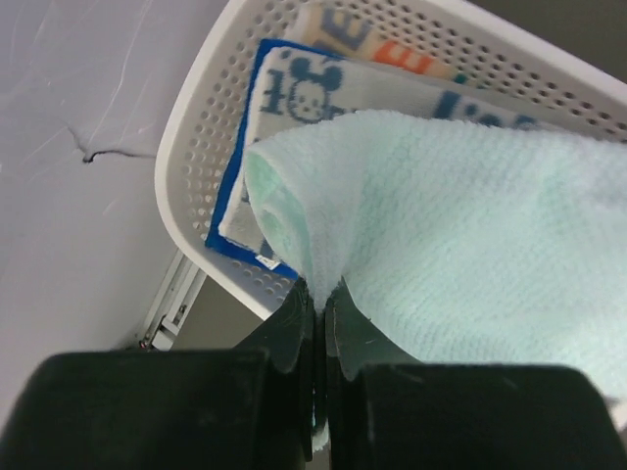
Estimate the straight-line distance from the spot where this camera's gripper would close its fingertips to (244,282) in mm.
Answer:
157

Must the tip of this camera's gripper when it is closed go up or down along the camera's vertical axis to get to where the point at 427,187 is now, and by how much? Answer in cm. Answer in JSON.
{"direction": "up", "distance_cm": 3.8}

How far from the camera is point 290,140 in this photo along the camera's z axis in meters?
0.121

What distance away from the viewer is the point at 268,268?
0.309m

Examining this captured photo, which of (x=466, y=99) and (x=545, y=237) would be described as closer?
(x=545, y=237)

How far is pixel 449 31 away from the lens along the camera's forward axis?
0.244 meters

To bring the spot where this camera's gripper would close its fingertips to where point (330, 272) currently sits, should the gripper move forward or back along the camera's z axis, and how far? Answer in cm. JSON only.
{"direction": "back", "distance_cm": 2.8}

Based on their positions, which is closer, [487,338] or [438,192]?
[438,192]

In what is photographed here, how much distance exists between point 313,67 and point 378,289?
5.58 inches

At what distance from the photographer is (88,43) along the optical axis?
0.794ft

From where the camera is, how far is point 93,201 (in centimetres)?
31.8

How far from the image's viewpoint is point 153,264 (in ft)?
1.451

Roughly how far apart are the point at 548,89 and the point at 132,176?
32.8 centimetres

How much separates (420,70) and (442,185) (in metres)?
0.167

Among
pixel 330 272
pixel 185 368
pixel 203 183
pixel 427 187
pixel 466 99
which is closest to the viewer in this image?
pixel 185 368

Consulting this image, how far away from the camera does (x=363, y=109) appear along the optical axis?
0.731 ft

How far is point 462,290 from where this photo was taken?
17.3cm

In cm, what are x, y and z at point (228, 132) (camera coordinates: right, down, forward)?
(-7.5, -8.6, 31.8)

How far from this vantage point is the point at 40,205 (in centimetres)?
27.9

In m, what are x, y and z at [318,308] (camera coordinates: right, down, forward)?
(0.000, 0.021, 0.108)

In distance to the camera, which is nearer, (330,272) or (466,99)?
(330,272)

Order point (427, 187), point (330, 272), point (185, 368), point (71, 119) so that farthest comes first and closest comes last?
1. point (71, 119)
2. point (427, 187)
3. point (330, 272)
4. point (185, 368)

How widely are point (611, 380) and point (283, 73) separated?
24.2 centimetres

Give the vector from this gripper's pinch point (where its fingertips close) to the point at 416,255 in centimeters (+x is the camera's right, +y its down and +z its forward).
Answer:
(4.0, -1.1, 1.0)

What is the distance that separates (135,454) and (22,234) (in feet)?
1.064

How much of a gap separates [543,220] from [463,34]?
13.4 centimetres

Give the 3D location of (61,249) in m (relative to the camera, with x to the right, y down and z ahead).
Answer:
(-0.216, 0.011, 0.318)
